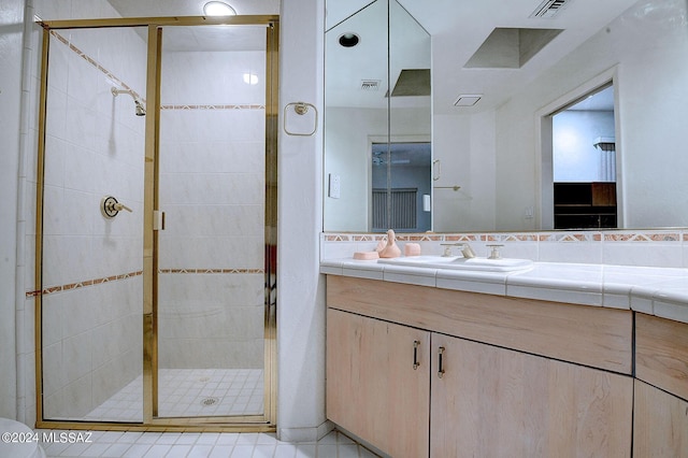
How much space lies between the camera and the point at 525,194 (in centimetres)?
129

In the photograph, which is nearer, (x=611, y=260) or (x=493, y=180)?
(x=611, y=260)

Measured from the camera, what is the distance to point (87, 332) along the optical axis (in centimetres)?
151

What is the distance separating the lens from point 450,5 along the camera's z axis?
1.39m

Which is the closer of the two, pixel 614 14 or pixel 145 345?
pixel 614 14

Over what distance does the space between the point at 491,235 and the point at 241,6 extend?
5.98 ft

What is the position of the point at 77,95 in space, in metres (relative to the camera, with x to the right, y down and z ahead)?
(-1.39, -0.70, 1.49)

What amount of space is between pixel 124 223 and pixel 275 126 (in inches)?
39.6

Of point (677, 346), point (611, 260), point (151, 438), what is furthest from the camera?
point (151, 438)

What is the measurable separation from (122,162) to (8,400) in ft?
3.95

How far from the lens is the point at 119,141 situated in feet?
5.19

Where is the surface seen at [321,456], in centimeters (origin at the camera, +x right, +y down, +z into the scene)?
(-9, 93, 118)

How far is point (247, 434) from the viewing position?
4.37 ft

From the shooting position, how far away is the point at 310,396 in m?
1.27

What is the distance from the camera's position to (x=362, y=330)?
1.13 meters

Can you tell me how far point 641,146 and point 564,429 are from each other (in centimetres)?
105

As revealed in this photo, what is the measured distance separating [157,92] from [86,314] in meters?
1.22

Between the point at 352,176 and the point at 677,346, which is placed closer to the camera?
the point at 677,346

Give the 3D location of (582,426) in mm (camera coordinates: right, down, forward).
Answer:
(562, 465, 675)

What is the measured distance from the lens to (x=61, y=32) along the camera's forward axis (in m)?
1.44

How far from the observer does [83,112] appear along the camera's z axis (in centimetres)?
151

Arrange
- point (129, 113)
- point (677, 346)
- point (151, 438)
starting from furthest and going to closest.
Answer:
point (129, 113)
point (151, 438)
point (677, 346)

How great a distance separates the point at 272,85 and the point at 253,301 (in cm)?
118
